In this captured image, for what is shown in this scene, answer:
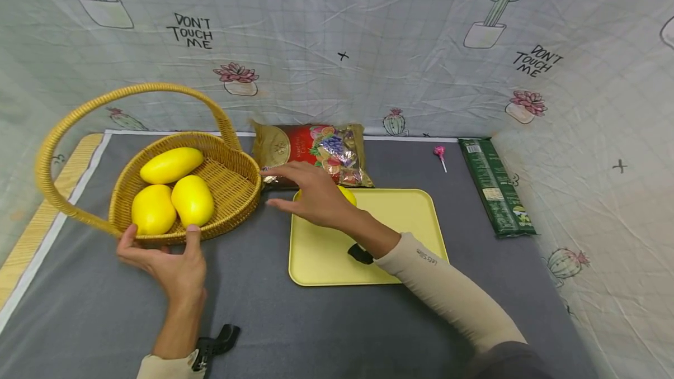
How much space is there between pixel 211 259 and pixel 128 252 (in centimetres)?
12.7

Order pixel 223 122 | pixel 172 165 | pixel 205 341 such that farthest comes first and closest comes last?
pixel 172 165 > pixel 223 122 > pixel 205 341

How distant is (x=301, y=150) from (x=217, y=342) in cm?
40.5

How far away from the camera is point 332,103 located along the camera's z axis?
0.62 meters

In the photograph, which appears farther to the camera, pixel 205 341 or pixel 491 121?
pixel 491 121

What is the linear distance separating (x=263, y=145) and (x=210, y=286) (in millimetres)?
334

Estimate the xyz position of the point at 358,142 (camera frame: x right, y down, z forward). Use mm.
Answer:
(51, -125, 633)

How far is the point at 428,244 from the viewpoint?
1.730 feet

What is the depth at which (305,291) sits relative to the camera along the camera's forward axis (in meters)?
0.47

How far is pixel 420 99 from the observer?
60.9 cm

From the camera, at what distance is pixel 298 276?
0.48 meters

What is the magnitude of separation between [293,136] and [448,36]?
0.38m

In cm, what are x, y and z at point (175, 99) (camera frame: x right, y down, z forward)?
(-35.1, -21.5, 57.4)

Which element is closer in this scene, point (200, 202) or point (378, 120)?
point (200, 202)

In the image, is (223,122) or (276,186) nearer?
(223,122)

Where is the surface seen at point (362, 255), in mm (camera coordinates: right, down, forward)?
(43, 122, 437)

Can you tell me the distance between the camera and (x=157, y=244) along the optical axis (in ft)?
1.58

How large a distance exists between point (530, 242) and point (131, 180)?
0.82 m

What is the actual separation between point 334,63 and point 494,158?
46.6 cm

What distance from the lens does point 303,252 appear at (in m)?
0.50

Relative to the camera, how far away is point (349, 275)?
492mm

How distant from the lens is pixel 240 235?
51.7cm

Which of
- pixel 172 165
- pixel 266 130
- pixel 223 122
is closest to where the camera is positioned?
pixel 223 122
